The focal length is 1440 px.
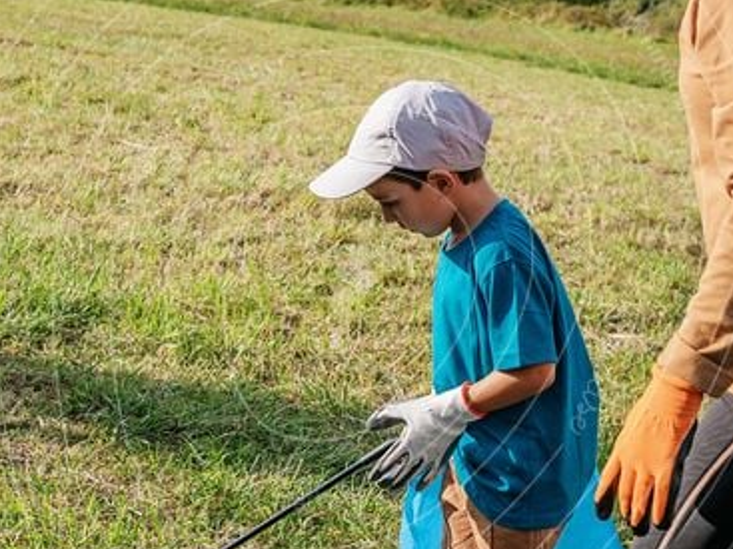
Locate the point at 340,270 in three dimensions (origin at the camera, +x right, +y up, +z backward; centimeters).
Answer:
(-10, 1, -527)

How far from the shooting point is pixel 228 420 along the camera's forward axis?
13.7 ft

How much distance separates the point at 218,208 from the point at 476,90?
2200mm

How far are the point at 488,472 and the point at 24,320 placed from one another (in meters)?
2.35

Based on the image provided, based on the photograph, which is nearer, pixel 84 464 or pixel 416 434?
pixel 416 434

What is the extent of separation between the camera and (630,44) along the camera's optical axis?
5.76m

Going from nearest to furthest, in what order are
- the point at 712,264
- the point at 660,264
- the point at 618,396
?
1. the point at 712,264
2. the point at 618,396
3. the point at 660,264

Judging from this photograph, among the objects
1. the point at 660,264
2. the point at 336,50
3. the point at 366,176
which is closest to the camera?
the point at 366,176

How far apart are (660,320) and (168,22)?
4.01 meters

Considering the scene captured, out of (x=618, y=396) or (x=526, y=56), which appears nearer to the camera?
(x=618, y=396)

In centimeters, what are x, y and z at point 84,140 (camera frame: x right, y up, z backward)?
(-125, 59, -640)

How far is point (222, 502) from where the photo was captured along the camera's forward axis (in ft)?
12.2

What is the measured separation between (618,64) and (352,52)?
169 cm

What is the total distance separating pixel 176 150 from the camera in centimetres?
628

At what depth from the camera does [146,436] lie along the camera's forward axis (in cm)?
403

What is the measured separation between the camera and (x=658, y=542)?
2145 mm

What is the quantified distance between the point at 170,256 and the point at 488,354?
2763 millimetres

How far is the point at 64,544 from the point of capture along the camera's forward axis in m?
3.42

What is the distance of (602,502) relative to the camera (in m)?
2.28

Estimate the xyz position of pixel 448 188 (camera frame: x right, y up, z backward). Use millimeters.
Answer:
(148, 154, -2604)

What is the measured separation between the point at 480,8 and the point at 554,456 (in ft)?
8.87

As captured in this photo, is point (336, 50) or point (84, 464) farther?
point (336, 50)

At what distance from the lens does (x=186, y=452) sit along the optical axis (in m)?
3.95
